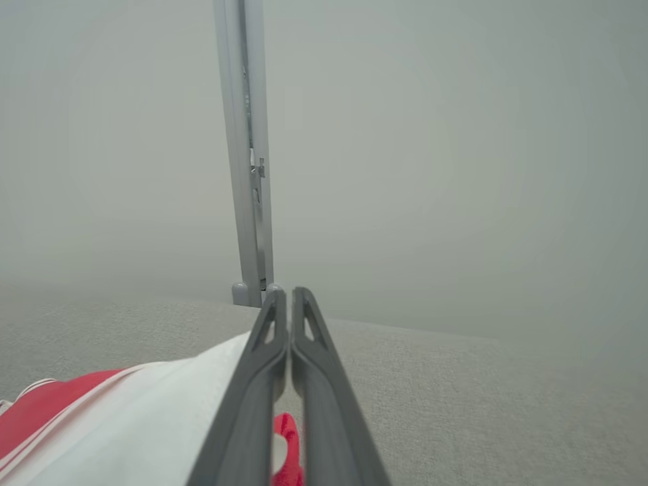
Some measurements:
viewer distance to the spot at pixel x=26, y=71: 61 cm.
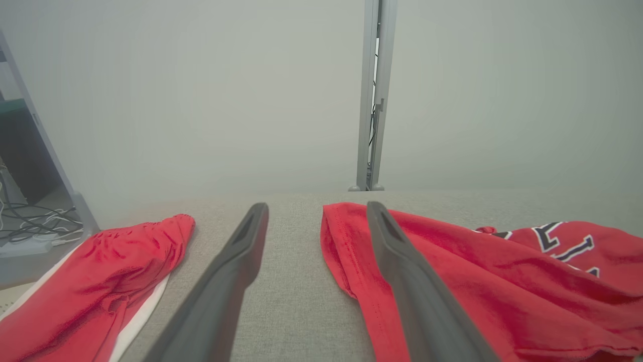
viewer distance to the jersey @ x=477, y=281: 20 cm.
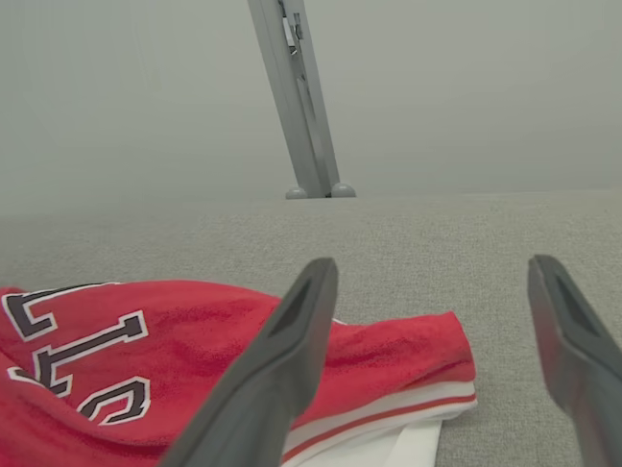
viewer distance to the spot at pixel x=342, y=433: 23 cm.
